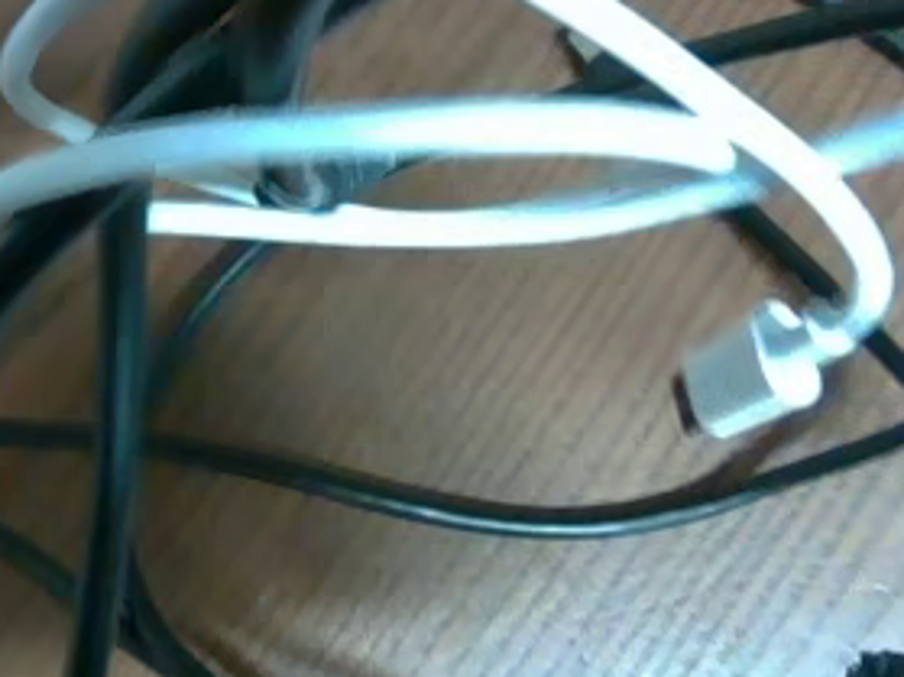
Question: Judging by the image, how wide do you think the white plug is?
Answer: 18 millimeters

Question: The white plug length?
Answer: 26 millimeters

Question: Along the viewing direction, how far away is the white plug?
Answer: 192 millimeters

